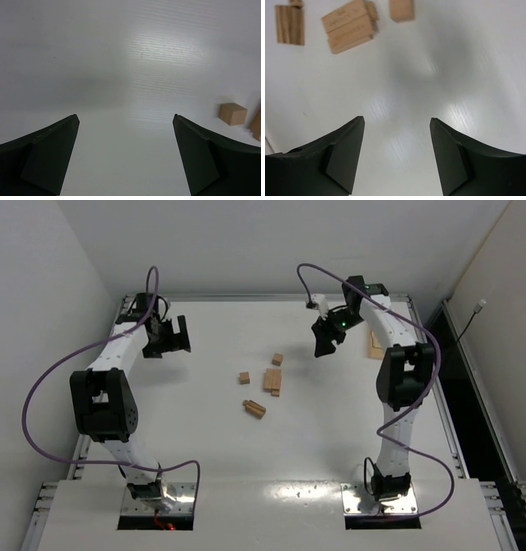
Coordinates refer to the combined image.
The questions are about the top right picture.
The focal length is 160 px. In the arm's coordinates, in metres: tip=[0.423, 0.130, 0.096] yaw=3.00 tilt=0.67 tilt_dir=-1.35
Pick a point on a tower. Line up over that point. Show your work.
Tower: pixel (348, 26)
Going straight down, the gripper lands at: (415, 97)
Offset right in the image ≈ -0.096 m
Offset up in the image ≈ 0.106 m
Image right, in the arm's axes = (cos(yaw), sin(yaw)) = (cos(3.00), sin(3.00)) = (-0.990, 0.141)
Image up, in the arm's axes = (-sin(yaw), cos(yaw)) = (-0.141, -0.990)
Move = offset right × image right + offset up × image up = -0.096 × (-0.990, 0.141) + 0.106 × (-0.141, -0.990) = (0.080, -0.118) m
Goal = tip + move = (0.423, 0.130) + (0.080, -0.118) = (0.503, 0.012) m
Length of the move = √(0.080² + (-0.118)²) = 0.143 m
Lined up to begin with (within 0.02 m)? 0.143 ≥ 0.02, so no
